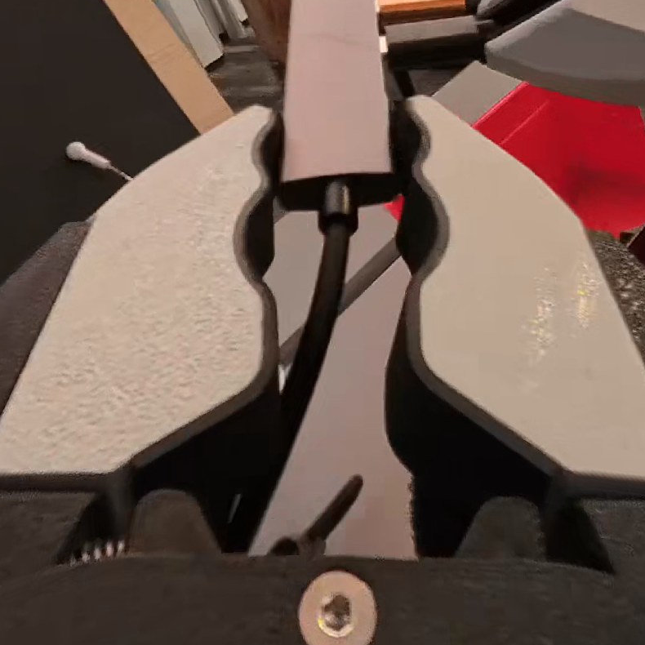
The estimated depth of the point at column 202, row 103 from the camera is 40.9 centimetres.
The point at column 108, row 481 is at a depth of 6.9 centimetres.
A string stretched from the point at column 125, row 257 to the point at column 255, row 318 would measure 2.1 centimetres.
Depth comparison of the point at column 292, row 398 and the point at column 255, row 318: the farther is the point at column 292, row 398.
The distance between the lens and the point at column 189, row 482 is 7.5 centimetres.
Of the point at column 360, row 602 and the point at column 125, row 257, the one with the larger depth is the point at column 125, row 257.
